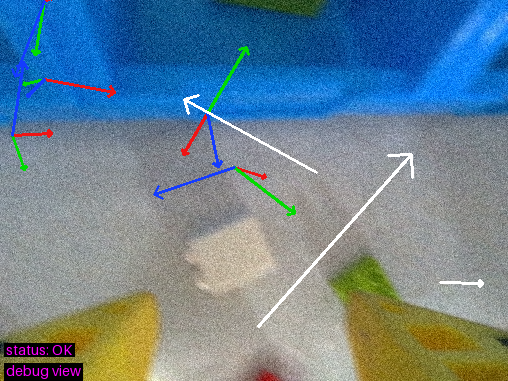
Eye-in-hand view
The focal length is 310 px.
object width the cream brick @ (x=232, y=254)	3.9 cm
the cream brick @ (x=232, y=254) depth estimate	16.7 cm
